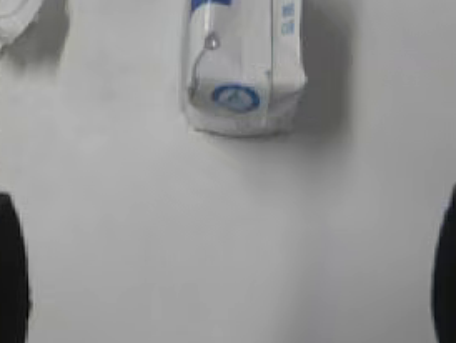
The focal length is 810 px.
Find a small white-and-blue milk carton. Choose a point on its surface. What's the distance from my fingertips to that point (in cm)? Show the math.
Where the fingertips would meet: at (237, 257), depth ≈ 12.1 cm
Small white-and-blue milk carton: at (243, 2), depth ≈ 22.6 cm
Forward = object depth - fingertip depth = 22.6 - 12.1 = 10.5 cm
Right of the fingertips ≈ 0.1 cm
Down from the fingertips ≈ -4.9 cm
Total distance = sqrt(forward^2 + right^2 + down^2) = sqrt(10.5^2 + 0.1^2 + (-4.9)^2) = 11.6 cm
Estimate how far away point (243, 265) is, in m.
0.312
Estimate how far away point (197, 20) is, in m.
0.223
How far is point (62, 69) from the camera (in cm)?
32.4
